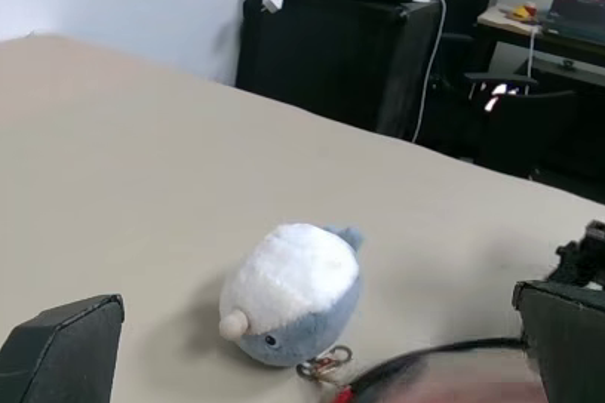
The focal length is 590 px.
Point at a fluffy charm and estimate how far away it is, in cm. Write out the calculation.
Position in the image: (291, 295)
Edges: (287, 366), (292, 224)
Apparent size = sqrt((292 - 287)^2 + (366 - 224)^2) = 142 px
Real size: about 7.0 cm
Distance = focal length * real size / apparent size = 590 * 7.0 / 142 = 29.1 cm
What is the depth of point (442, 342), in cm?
33.5
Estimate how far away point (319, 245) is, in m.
0.286
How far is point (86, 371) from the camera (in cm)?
8.5
